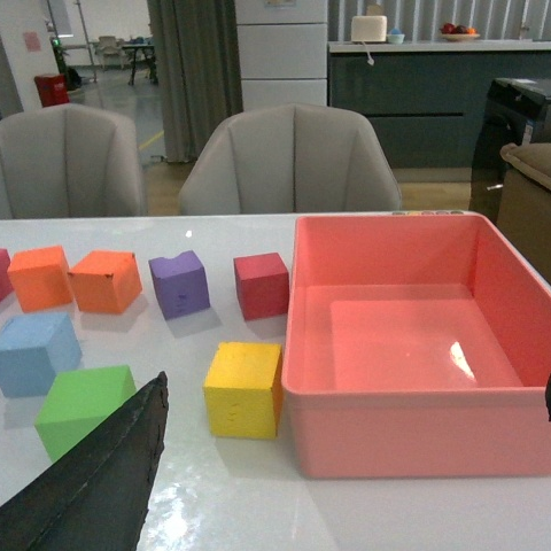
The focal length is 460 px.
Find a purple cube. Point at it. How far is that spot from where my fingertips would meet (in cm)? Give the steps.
Where the fingertips would meet: pixel (337, 383), depth ~ 10.0 cm
Purple cube: pixel (179, 278), depth ~ 55.8 cm
Ahead = object depth - fingertip depth = 55.8 - 10.0 = 45.8 cm
Right of the fingertips ~ -15.6 cm
Down from the fingertips ~ -2.6 cm
Distance = sqrt(ahead**2 + right**2 + down**2) = sqrt(45.8**2 + (-15.6)**2 + (-2.6)**2) = 48.5 cm
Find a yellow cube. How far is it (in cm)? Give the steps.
Location: (243, 390)
Opposite edges: (242, 343), (242, 436)
Span in the image = 436 - 343 = 93 px
Physical span ~ 8.3 cm
Distance from the camera = focal length * physical span / span in the image = 460 * 8.3 / 93 = 41.1 cm
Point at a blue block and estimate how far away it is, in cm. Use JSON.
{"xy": [37, 347], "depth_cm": 43.3}
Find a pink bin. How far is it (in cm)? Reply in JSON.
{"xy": [427, 339], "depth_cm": 53.6}
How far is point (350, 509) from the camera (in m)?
0.36
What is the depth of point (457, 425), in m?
0.33
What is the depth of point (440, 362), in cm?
49.9
